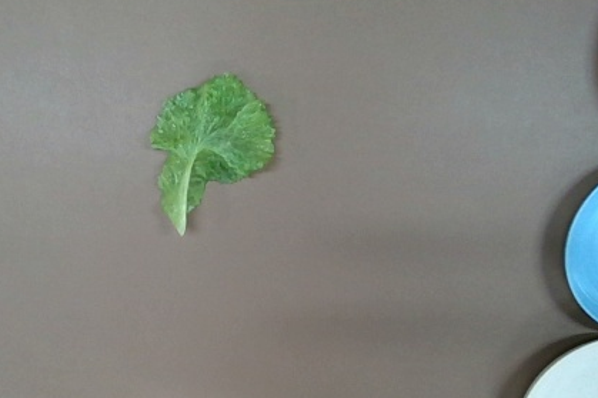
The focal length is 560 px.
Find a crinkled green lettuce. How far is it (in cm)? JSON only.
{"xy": [214, 129], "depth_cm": 58.9}
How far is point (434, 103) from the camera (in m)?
0.589
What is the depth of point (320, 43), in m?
0.580
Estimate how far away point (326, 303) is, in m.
0.640
